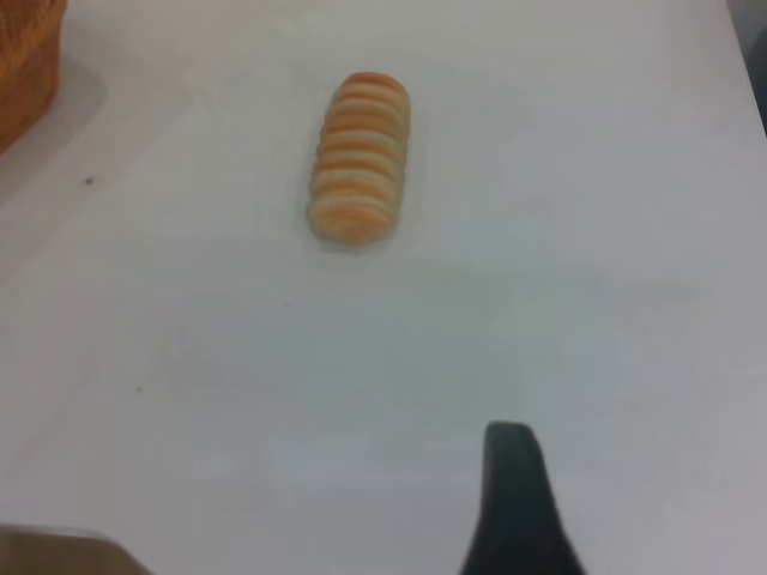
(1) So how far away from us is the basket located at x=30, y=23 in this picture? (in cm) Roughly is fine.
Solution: about 46 cm
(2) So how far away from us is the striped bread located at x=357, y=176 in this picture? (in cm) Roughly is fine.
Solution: about 49 cm
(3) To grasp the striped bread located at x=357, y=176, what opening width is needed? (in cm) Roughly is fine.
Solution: about 6 cm
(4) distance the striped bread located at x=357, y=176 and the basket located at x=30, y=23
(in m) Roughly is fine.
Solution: about 0.23 m
